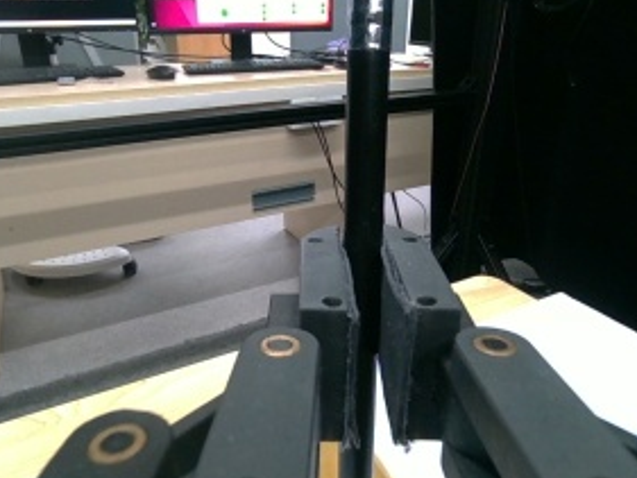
Operator: What distance is there between the spot at x=5, y=413 and the stick at x=368, y=139, in feet?
Robot: 4.7 ft.
Operator: the depth at the spot at x=157, y=368, in feet?
Robot: 4.5 ft.
Operator: whether the stick at x=368, y=139 is farther from the viewer than the spot at x=524, y=263
(Y/N)
Robot: N.
Operator: How much is the distance from the spot at x=157, y=368 to the spot at x=524, y=263, in feet?
Robot: 3.8 ft.
Operator: What's the spatial distance between the spot at x=148, y=209 and the spot at x=96, y=331, in feet?
Robot: 1.5 ft.
Operator: Is the spot at x=148, y=209 further away from the camera than the spot at x=592, y=361? (Y/N)
Robot: Y.
